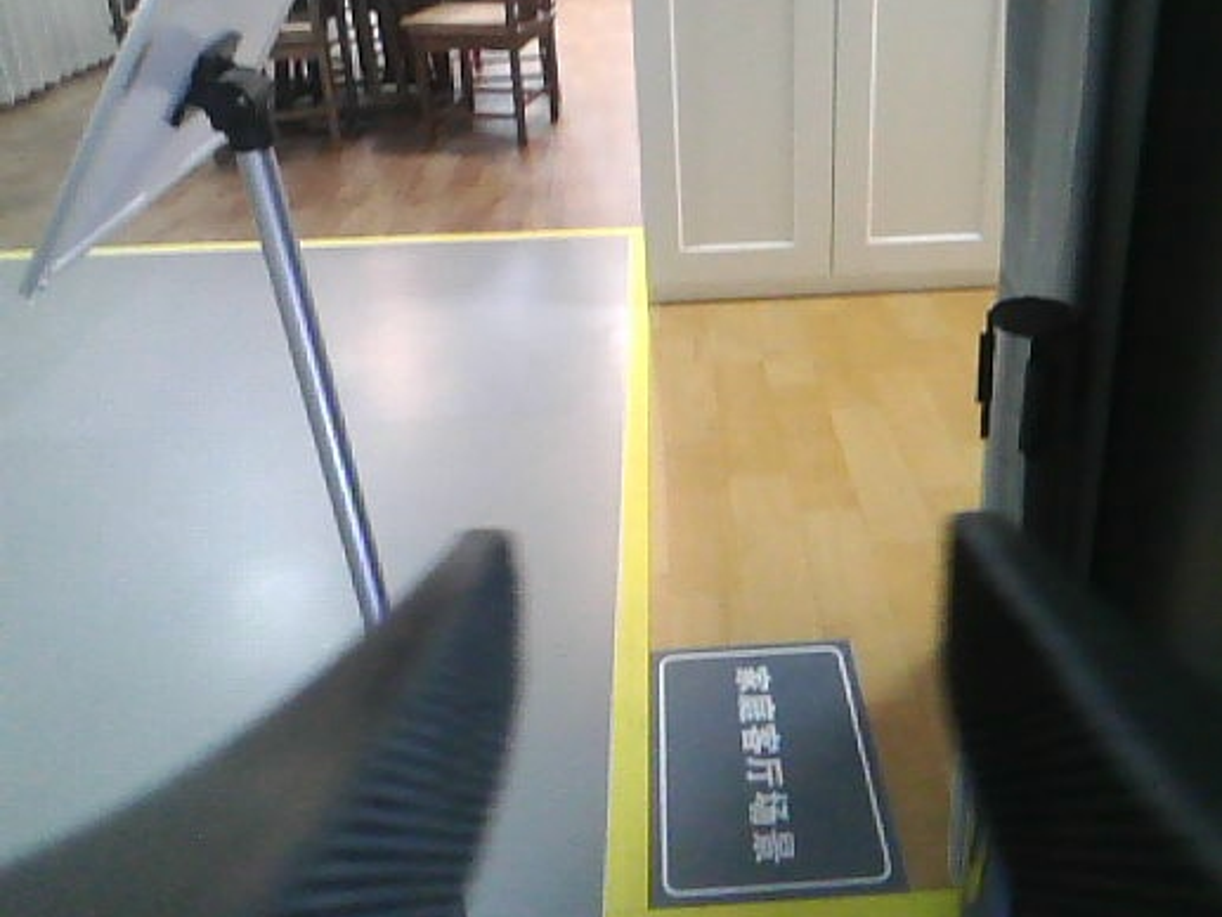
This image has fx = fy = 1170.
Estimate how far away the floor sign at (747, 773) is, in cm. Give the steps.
Physical size ≈ 29.5 cm
Endpoints: (652, 778), (876, 768)
Size in pixels = √((876 − 652)² + (778 − 768)²) = 224 px
Distance from the camera = focal length × physical size ÷ size in pixels = 1170 × 29.5 ÷ 224 = 154.1 cm
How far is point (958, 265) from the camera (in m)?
3.01
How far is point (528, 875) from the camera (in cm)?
141.0
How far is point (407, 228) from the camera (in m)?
3.57
